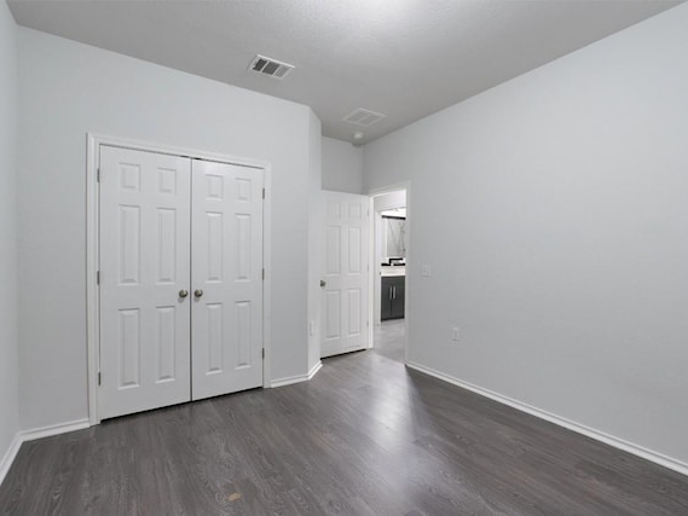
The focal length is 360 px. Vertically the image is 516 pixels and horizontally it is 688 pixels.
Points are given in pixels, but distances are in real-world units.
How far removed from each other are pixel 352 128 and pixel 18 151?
3.01m

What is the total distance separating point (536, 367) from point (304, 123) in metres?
3.05

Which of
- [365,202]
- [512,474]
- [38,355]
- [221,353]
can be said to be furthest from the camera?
[365,202]

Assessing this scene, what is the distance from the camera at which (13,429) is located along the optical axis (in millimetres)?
2294

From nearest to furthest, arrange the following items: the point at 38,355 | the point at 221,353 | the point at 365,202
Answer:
the point at 38,355 → the point at 221,353 → the point at 365,202

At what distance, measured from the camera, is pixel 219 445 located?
237 cm

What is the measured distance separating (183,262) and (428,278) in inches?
95.8

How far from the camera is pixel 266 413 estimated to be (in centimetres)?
284

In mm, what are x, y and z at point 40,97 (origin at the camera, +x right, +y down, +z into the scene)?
(-2060, -1094, 2458)

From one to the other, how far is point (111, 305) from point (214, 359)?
918 millimetres

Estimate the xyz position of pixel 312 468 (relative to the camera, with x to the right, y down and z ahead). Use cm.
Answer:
(-18, 126, 213)

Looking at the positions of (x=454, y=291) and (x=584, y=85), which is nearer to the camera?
(x=584, y=85)

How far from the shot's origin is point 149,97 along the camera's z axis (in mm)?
2816

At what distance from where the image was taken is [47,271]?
2477mm

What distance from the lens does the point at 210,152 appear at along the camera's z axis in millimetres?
3072

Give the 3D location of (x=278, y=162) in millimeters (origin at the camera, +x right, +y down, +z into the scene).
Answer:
(-624, -920, 3431)

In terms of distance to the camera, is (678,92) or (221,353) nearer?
(678,92)

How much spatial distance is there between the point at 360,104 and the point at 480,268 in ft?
6.53

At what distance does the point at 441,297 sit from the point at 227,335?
214cm

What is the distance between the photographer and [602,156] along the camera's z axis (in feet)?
8.01

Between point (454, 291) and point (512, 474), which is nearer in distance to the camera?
point (512, 474)

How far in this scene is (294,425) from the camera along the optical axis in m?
2.64

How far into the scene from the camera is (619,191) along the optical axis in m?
2.36
